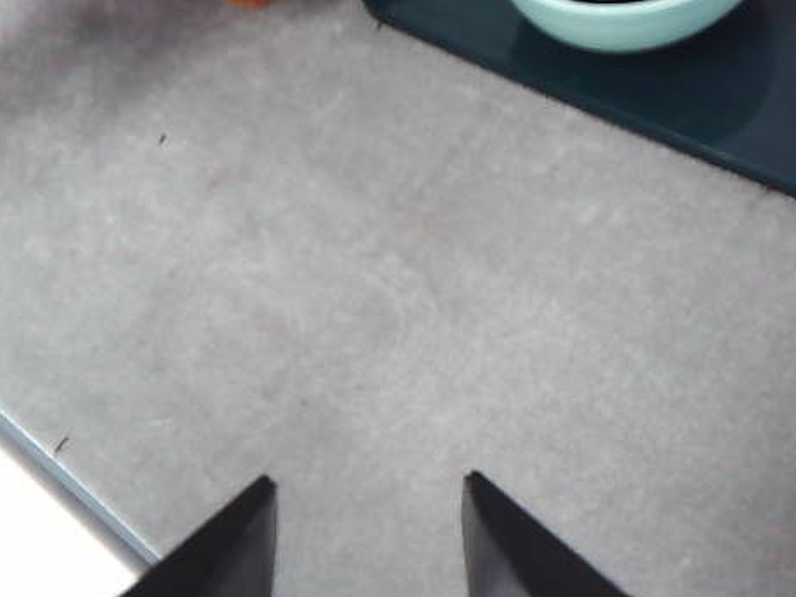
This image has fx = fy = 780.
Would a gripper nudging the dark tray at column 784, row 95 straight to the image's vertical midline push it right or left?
Left
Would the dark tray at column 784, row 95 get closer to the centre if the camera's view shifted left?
No
